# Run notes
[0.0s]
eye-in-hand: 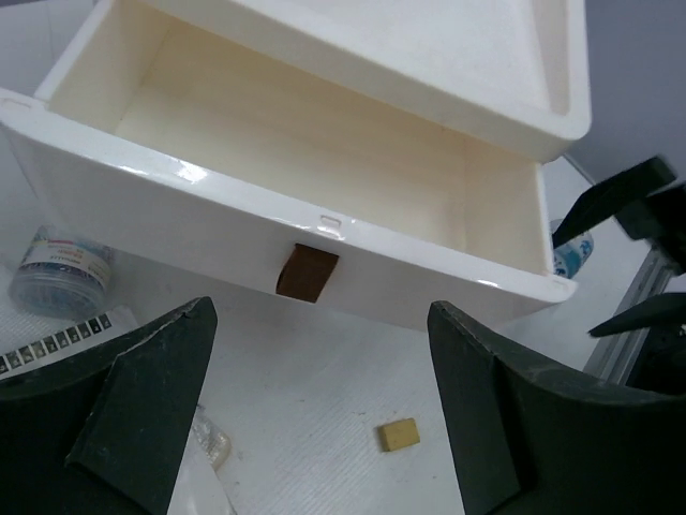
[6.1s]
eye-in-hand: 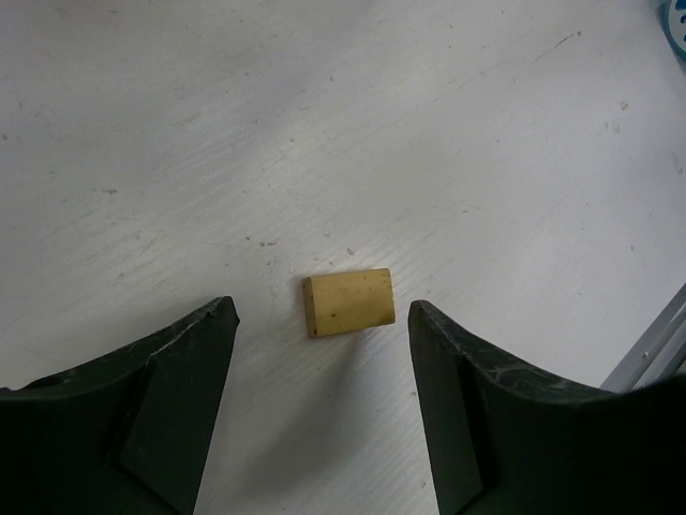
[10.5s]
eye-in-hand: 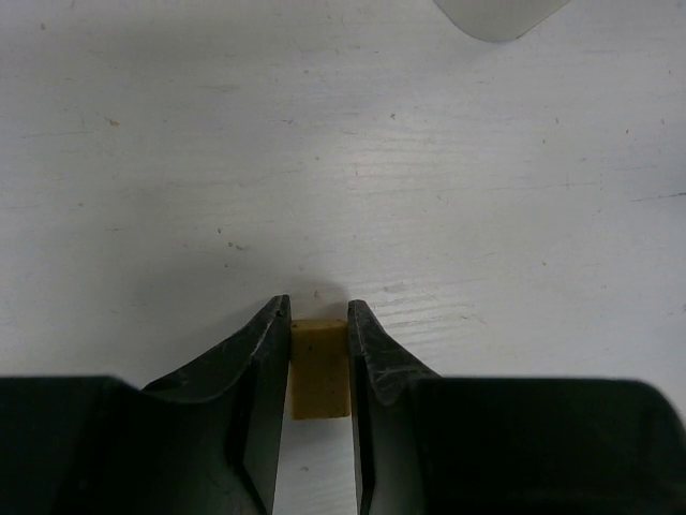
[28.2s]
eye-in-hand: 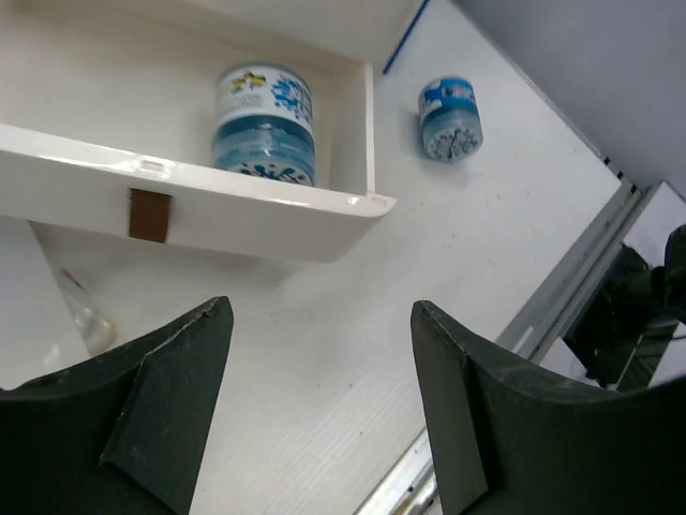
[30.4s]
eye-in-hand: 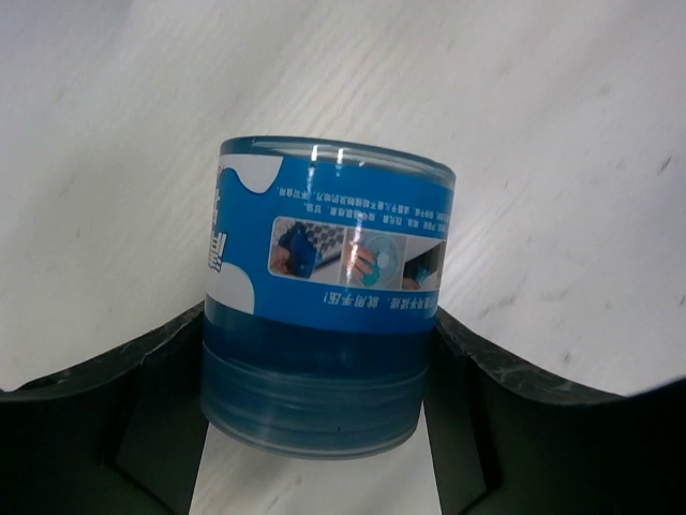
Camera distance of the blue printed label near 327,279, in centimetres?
8.8

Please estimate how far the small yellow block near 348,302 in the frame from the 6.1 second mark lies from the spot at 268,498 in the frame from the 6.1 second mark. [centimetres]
7.7

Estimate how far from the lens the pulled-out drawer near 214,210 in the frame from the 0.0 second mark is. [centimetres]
17.4

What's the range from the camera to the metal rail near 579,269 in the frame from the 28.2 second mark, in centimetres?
50.9

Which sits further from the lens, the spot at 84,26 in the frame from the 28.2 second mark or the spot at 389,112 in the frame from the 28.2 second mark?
spot at 389,112 in the frame from the 28.2 second mark

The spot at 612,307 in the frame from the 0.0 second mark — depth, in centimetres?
55.7

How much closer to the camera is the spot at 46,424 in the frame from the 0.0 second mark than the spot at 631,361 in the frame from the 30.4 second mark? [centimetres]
9.7

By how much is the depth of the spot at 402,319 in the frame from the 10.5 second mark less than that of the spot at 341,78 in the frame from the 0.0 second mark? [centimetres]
5.4

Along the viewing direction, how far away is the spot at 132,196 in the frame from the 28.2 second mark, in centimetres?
20.8

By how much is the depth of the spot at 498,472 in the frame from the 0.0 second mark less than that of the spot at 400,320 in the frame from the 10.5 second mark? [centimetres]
7.4

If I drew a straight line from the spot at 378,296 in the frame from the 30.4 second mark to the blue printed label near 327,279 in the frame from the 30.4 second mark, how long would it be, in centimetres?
1.2

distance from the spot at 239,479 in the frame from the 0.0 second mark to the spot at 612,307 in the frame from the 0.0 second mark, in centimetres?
51.4

